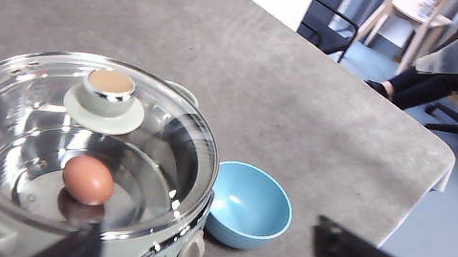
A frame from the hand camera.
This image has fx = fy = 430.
If a robot misplaced the knob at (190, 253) onto the brown egg at (86, 177)'s location, which direction in the image fixes it, right or left?
right

Swiping the brown egg at (86, 177) toward the gripper: left or right, from the camera's view?
right

